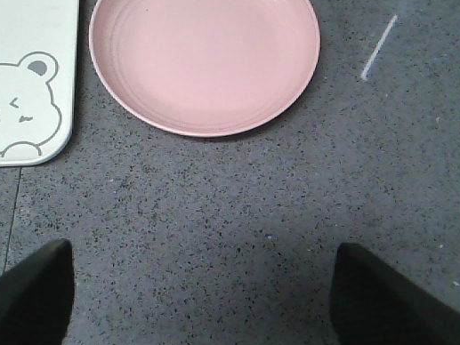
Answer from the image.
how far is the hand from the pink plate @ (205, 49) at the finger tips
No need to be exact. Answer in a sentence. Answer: The separation between the fingertips and the pink plate @ (205, 49) measures 310 millimeters.
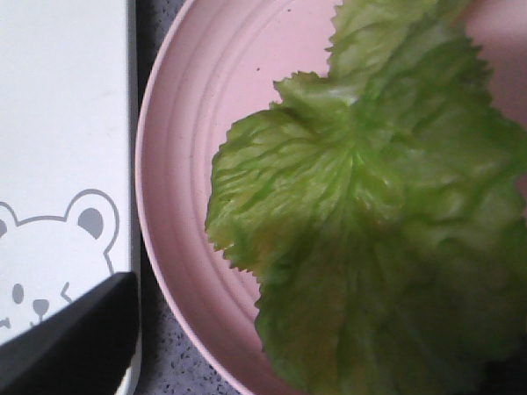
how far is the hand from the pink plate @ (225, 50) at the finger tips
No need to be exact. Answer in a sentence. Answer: The separation between the fingertips and the pink plate @ (225, 50) measures 117 millimeters.
